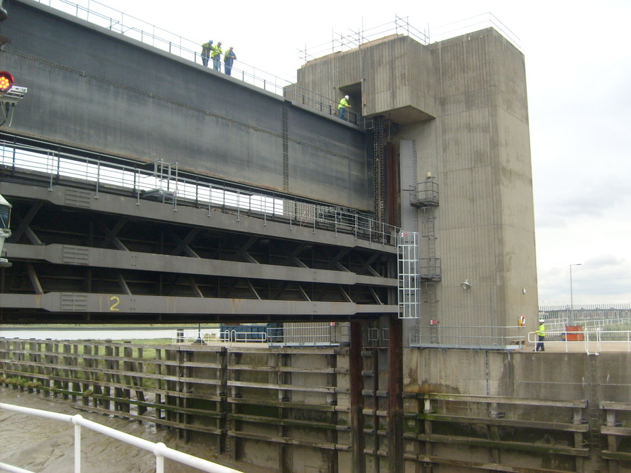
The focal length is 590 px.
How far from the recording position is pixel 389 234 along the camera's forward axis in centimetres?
2614

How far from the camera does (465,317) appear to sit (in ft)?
86.0

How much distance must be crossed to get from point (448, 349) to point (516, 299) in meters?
4.26

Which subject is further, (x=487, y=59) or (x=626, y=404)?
(x=487, y=59)

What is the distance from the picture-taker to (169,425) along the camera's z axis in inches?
1193

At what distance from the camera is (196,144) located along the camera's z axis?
20.7m

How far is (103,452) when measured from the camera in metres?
27.7

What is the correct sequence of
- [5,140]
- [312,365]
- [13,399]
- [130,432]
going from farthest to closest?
[13,399]
[130,432]
[312,365]
[5,140]

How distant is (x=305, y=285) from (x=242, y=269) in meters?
5.02

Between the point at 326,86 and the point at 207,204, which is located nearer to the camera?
the point at 207,204

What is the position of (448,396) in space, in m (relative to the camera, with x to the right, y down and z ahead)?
(5.35, 6.45, 23.61)

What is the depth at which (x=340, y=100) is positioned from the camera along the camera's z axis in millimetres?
29312

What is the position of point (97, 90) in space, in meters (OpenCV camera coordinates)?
(-6.65, -4.46, 17.81)

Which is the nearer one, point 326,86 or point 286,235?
point 286,235

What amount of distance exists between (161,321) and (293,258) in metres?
5.48

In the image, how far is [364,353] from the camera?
25.2 metres

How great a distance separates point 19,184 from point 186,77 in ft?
29.0

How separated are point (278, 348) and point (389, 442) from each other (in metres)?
6.98

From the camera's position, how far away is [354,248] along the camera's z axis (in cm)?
2273

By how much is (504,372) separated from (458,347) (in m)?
2.46

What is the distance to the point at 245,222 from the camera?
58.5 feet

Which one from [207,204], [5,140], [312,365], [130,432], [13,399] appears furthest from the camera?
[13,399]

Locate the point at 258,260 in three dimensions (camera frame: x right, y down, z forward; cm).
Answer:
(-205, 86, 2084)
